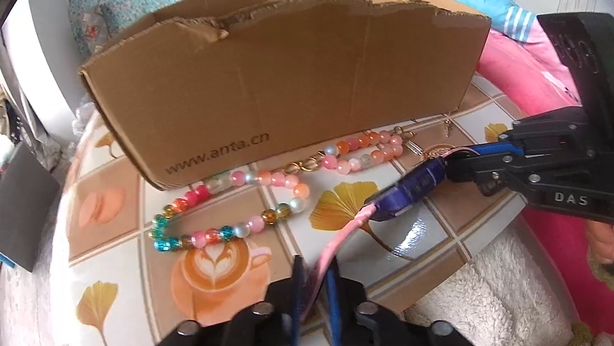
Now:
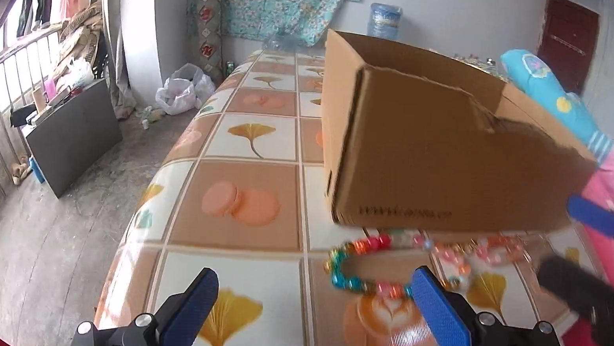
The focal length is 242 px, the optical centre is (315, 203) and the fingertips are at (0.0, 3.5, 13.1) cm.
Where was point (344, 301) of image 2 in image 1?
[172, 262]
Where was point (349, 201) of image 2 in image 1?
[152, 170]
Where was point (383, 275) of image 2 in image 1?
[203, 225]
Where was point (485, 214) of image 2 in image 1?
[324, 117]
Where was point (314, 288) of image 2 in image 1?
[148, 258]
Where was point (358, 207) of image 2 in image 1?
[165, 170]
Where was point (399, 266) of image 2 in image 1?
[220, 211]
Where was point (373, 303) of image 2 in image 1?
[196, 256]
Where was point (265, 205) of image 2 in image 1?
[115, 200]
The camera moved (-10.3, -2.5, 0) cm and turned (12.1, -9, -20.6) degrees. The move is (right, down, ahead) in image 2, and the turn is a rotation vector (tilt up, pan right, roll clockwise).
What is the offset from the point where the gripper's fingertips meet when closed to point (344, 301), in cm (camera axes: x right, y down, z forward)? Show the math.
Same point in image 1: (172, 262)
Lens distortion: too large to triangulate
Depth by eye: about 13.9 cm
Right of the camera: about 1.8 cm
Down from the camera: about 6.0 cm
Offset = (right, down, depth) - fingertips = (1.8, 6.0, 13.9) - (0.0, 3.5, 13.1) = (1.8, 2.5, 0.8) cm
Between the fingers? no
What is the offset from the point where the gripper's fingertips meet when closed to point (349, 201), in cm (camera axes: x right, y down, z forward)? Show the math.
Same point in image 1: (152, 170)
Lens distortion: too large to triangulate
Depth by eye: about 16.4 cm
Right of the camera = (x - centre x) * depth / focal length = (349 - 315) * 16.4 / 242 = 2.3 cm
Down from the camera = (y - centre y) * depth / focal length = (201 - 203) * 16.4 / 242 = -0.1 cm
Offset = (right, down, depth) - fingertips = (2.3, -0.1, 16.4) - (0.0, 3.5, 13.1) = (2.3, -3.6, 3.3) cm
Between the fingers? no
